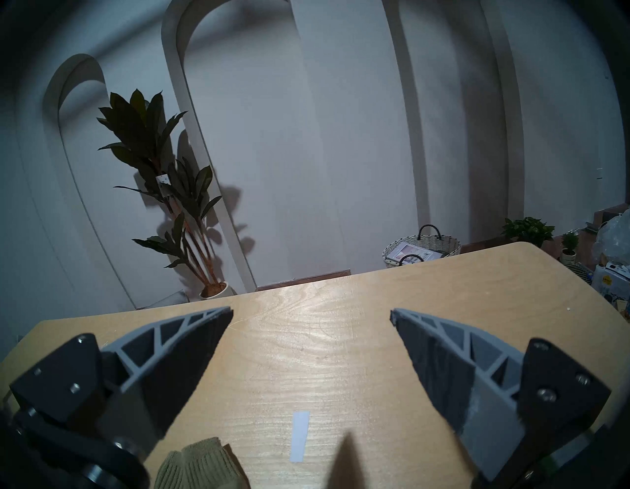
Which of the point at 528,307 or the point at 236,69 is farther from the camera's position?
the point at 236,69

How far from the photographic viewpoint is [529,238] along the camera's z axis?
1272 mm

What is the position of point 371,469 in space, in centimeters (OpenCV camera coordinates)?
(4.3, 16.1, 14.4)

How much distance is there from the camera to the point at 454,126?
1.47 m

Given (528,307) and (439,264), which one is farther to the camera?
(439,264)

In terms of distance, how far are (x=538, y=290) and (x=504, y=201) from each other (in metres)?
1.87

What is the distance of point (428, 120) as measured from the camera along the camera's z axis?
1.47 m

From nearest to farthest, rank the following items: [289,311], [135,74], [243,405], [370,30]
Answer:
[243,405], [289,311], [370,30], [135,74]

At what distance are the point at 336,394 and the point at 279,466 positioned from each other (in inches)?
3.04

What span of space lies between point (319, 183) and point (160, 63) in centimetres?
125.4

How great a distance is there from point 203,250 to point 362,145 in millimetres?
1276

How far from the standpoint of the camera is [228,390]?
239 millimetres

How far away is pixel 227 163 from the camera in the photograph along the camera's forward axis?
5.351ft

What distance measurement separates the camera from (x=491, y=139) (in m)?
1.48

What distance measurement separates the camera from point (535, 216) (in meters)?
1.49

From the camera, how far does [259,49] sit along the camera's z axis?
134.9 centimetres

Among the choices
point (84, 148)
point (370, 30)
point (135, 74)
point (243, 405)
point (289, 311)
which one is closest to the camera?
point (243, 405)

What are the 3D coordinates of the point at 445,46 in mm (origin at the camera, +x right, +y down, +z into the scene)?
(867, -1274, 1282)

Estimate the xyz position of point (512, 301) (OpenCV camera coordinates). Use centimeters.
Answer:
(23.3, 6.6, 24.5)

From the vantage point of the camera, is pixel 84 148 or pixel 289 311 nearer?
pixel 289 311

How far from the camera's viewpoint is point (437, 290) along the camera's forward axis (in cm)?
30.1

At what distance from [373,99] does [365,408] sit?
58.64 inches

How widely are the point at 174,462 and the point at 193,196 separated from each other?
1517 mm
